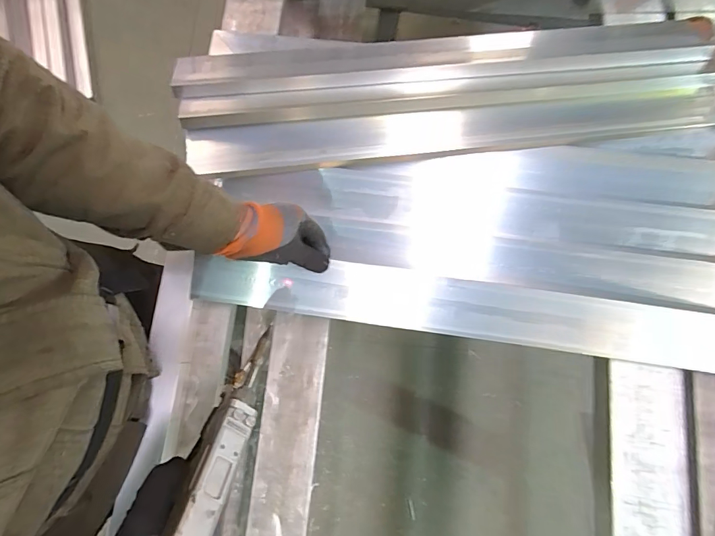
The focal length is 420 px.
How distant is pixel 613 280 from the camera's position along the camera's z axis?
63.1 centimetres

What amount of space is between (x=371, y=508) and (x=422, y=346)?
505 millimetres

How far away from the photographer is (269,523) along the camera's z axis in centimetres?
67.8

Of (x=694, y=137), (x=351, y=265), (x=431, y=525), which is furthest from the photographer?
(x=431, y=525)

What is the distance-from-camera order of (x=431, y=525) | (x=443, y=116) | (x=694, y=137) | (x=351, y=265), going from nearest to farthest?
(x=351, y=265) → (x=443, y=116) → (x=694, y=137) → (x=431, y=525)

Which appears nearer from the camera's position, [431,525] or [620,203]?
[620,203]

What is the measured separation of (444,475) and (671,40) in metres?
1.165

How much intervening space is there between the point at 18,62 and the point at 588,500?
157.6cm

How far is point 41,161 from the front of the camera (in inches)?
13.16

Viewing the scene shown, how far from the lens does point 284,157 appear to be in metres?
0.590

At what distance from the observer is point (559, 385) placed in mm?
1308

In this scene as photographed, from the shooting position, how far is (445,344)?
1.336 m

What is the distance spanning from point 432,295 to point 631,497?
376mm

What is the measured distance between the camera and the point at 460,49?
0.623 metres

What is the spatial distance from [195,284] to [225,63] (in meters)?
0.328

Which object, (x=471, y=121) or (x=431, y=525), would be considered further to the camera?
(x=431, y=525)

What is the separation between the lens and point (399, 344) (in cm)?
134.6

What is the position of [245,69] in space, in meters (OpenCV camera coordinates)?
(-0.162, -0.285, 0.590)

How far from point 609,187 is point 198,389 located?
659 millimetres

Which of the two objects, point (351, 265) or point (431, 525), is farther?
point (431, 525)

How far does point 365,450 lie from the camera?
1.313 m

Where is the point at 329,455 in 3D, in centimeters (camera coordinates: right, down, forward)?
(-9.2, 57.9, 129.7)

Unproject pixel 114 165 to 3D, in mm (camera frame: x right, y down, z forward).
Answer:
(-225, -95, 367)
